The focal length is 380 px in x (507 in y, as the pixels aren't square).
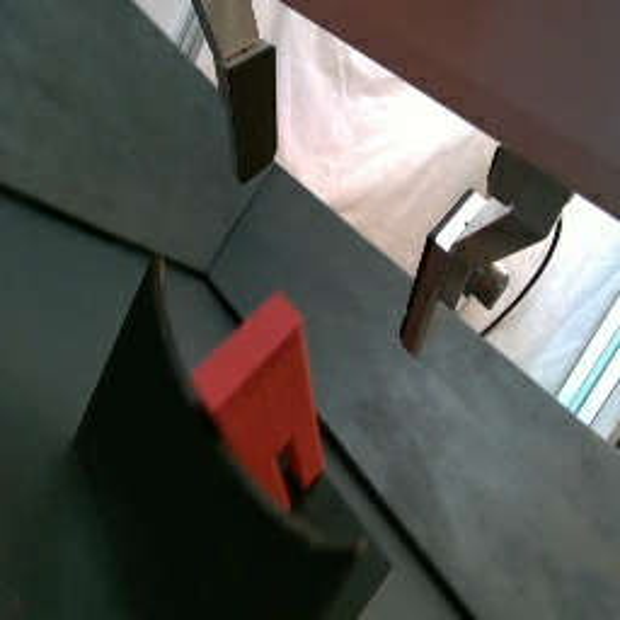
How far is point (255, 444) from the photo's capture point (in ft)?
0.50

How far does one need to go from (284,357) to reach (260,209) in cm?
42.1

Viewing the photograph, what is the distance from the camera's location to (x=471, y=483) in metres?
0.33

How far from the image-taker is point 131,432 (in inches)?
5.97

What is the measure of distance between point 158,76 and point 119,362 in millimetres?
353

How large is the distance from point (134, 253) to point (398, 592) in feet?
1.09

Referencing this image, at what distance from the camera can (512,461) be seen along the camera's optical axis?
340mm

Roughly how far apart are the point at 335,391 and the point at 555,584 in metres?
0.21

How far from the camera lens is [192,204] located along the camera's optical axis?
0.46m

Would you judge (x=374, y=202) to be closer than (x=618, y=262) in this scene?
No

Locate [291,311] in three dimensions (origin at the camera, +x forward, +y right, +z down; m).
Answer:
(0.140, -0.004, 0.000)

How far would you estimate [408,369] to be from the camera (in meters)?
0.39

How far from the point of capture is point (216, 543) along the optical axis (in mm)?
123

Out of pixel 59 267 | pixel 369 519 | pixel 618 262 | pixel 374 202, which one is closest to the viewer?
pixel 59 267

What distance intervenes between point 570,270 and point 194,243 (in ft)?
1.53

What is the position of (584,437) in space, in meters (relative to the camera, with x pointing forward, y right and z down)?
(0.356, 0.268, 0.089)

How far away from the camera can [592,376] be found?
1.422 feet

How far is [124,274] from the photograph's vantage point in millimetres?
336

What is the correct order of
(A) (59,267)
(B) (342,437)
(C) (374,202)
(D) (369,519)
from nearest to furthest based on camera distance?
(A) (59,267) < (D) (369,519) < (B) (342,437) < (C) (374,202)

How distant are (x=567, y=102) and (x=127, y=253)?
38.5 cm

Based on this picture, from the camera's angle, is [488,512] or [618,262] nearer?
[488,512]

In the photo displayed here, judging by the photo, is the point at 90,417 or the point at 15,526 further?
the point at 90,417

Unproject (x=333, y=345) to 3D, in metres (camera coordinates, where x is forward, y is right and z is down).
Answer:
(0.407, 0.032, 0.026)
